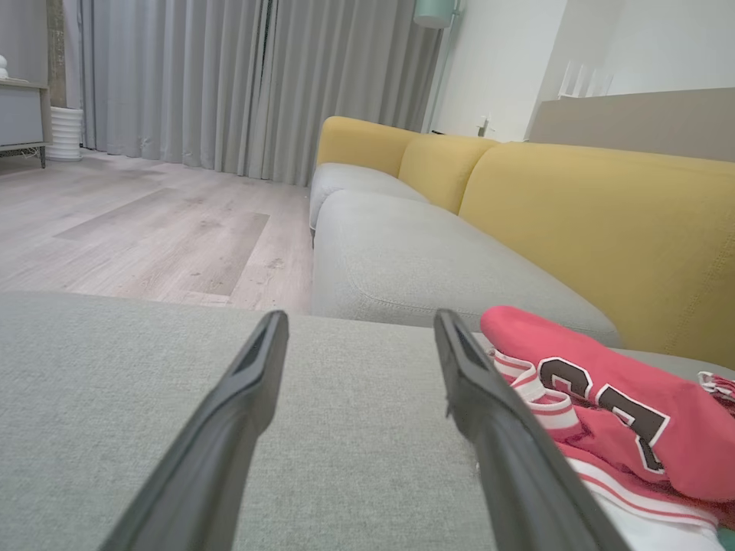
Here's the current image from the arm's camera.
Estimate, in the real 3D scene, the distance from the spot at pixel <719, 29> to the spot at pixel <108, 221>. 7.9 feet
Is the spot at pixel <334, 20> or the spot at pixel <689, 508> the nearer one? the spot at pixel <689, 508>
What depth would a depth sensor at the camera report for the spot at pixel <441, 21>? 9.3 feet
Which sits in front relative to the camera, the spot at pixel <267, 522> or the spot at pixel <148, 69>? the spot at pixel <267, 522>
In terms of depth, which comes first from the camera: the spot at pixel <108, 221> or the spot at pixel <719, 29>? the spot at pixel <719, 29>
